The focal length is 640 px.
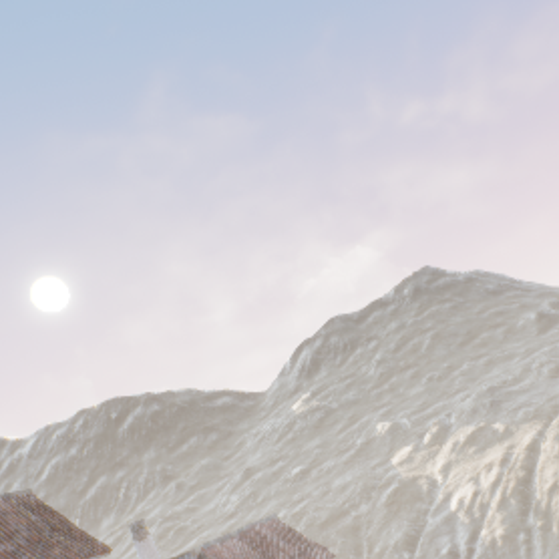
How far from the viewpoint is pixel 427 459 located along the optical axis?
7082 centimetres

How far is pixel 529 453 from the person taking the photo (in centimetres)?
5746

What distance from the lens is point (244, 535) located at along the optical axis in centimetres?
2861

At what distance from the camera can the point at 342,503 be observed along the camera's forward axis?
69.1 m

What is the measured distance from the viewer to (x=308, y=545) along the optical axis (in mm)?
30502

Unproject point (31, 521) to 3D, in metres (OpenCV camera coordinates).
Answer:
(-7.78, 7.76, 20.06)

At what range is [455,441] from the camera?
71.0 m

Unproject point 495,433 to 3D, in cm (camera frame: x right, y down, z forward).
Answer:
(2399, 1722, 6741)

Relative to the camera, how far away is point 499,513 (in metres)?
50.4

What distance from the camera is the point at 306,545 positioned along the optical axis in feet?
99.5

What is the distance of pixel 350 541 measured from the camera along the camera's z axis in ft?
196
